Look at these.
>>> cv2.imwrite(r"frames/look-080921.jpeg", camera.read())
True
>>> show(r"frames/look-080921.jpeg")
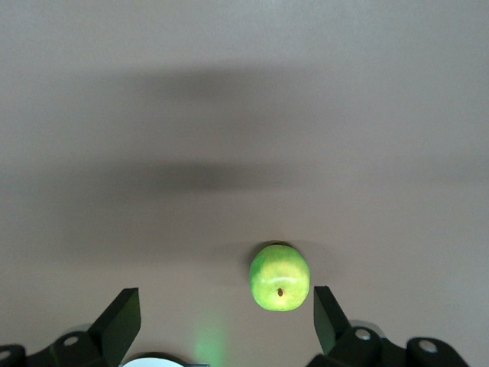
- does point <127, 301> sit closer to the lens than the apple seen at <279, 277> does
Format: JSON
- {"estimate": true}
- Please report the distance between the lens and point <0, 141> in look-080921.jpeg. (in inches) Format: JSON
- {"estimate_in": 14.0}
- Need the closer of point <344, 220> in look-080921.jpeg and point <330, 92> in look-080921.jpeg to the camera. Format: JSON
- {"estimate": "point <330, 92> in look-080921.jpeg"}
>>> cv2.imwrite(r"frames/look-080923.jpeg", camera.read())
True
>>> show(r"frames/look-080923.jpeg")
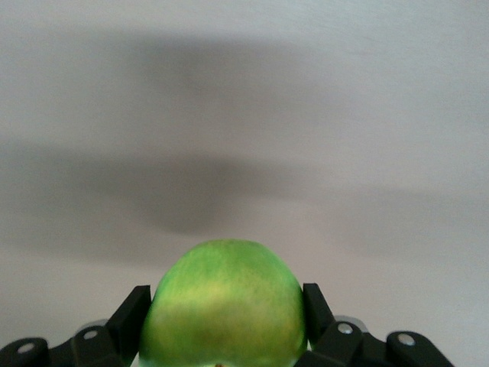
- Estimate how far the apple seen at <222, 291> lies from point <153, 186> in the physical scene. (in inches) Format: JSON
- {"estimate_in": 7.7}
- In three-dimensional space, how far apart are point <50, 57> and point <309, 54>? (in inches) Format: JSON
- {"estimate_in": 8.2}
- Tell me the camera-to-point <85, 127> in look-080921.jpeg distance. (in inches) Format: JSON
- {"estimate_in": 13.5}
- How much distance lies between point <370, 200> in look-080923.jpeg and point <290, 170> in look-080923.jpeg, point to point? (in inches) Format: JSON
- {"estimate_in": 3.3}
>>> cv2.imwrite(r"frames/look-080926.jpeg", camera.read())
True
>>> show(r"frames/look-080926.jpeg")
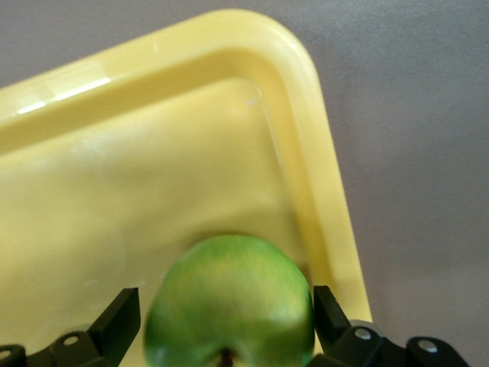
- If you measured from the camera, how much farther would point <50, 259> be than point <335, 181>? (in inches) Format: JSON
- {"estimate_in": 2.0}
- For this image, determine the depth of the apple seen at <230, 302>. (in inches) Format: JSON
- {"estimate_in": 4.6}
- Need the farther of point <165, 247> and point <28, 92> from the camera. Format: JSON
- {"estimate": "point <165, 247>"}
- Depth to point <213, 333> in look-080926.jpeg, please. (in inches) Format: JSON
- {"estimate_in": 4.5}
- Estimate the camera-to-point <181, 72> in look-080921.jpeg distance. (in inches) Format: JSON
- {"estimate_in": 12.3}
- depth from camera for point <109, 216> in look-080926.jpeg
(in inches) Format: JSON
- {"estimate_in": 6.7}
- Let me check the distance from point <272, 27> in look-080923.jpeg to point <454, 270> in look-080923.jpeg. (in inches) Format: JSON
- {"estimate_in": 12.2}
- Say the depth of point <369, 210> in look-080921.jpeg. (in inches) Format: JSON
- {"estimate_in": 15.0}
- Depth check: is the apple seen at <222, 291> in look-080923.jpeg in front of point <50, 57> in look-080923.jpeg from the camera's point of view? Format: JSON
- {"estimate": true}
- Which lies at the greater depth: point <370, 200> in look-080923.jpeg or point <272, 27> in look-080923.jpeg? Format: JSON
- {"estimate": "point <370, 200> in look-080923.jpeg"}
